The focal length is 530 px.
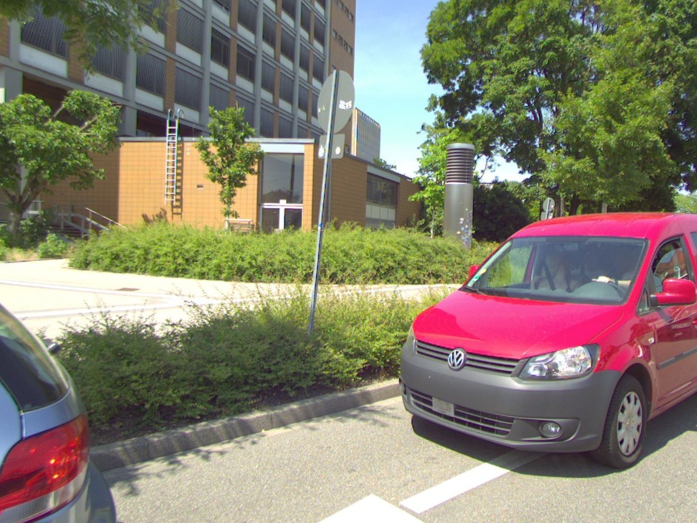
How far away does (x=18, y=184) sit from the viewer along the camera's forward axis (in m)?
24.4

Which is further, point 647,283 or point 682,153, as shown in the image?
point 682,153

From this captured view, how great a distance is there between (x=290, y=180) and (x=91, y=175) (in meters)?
9.34

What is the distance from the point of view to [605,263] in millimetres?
6182

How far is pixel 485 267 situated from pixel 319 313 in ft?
6.04

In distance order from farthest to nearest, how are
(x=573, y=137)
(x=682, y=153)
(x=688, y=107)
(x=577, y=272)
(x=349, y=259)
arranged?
(x=682, y=153) → (x=688, y=107) → (x=349, y=259) → (x=573, y=137) → (x=577, y=272)

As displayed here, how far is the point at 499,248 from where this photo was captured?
17.3ft

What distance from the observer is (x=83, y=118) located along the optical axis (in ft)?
70.2

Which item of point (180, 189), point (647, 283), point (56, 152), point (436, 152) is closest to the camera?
point (647, 283)

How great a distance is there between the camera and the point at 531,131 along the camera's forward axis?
107 feet

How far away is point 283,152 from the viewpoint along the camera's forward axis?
22.7 metres

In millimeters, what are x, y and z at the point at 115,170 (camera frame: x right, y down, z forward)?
(-10750, -4029, 24430)

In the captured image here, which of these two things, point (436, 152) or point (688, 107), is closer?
point (436, 152)

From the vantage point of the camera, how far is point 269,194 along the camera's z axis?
79.2 ft

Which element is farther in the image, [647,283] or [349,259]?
[349,259]

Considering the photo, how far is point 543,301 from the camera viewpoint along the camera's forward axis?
4.12m

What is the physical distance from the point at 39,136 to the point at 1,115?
230 centimetres

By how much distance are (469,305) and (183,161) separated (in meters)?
21.4

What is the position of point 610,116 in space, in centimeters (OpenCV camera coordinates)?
(484, -257, 983)

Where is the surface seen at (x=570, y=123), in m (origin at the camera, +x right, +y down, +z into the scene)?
(4.35, -2.59, 10.41)

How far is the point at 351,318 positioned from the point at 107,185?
2196 cm

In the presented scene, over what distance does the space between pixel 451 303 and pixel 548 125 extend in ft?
24.8

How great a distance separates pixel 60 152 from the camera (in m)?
19.2
